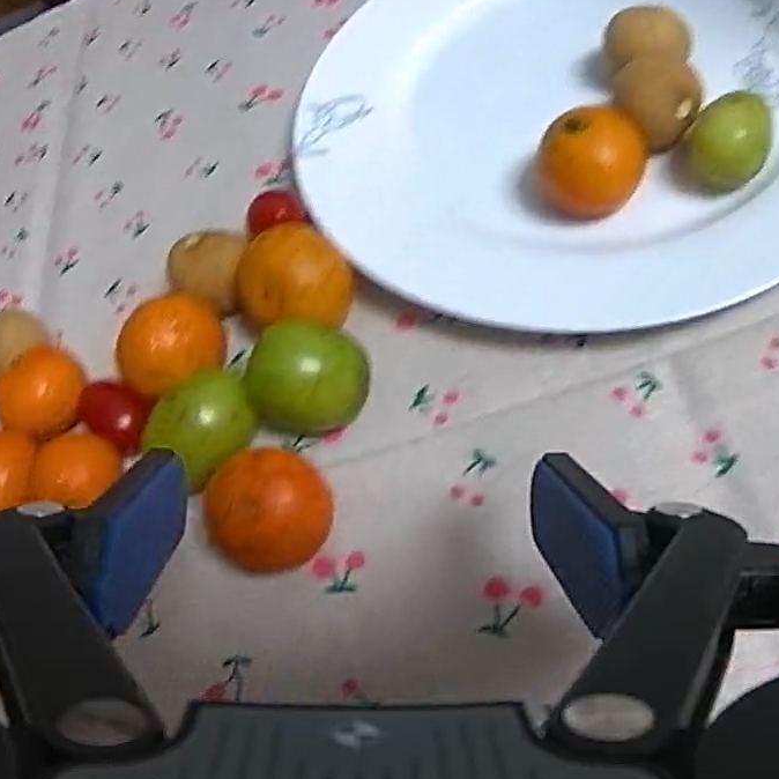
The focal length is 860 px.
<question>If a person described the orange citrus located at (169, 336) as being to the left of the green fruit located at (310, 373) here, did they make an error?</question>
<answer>no</answer>
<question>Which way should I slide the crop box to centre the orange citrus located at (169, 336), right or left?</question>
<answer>left</answer>
